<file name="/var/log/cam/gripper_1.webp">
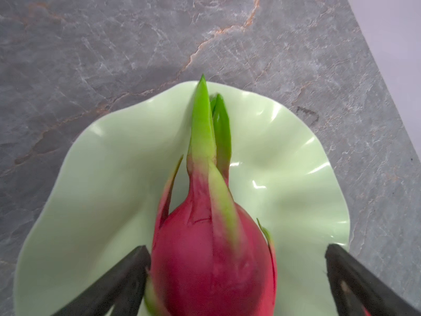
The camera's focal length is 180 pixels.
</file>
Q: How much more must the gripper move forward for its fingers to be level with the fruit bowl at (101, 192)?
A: Still 31 mm.
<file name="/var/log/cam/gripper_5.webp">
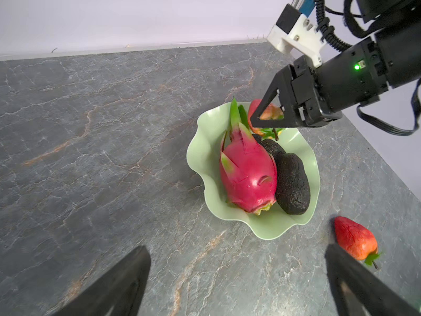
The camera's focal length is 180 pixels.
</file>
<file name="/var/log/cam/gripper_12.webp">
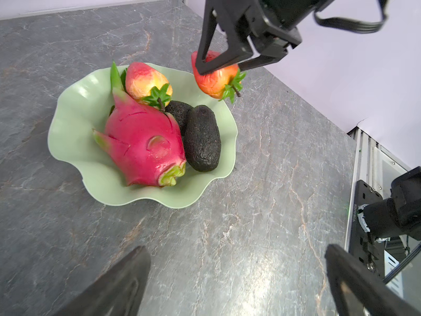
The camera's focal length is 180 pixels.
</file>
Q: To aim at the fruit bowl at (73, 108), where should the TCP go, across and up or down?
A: Just 191 mm left and 38 mm up.
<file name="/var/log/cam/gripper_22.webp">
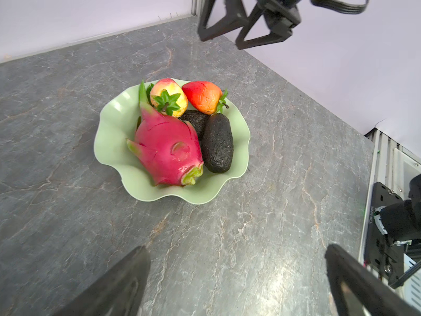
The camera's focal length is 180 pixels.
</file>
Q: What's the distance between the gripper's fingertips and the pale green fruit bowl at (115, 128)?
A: Estimated at 252 mm.
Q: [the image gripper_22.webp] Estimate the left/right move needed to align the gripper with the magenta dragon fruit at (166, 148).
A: Close to 82 mm left.
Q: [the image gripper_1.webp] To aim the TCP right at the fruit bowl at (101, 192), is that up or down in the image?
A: Camera frame says up.
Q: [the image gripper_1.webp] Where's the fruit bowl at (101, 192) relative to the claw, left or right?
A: The fruit bowl at (101, 192)? left.
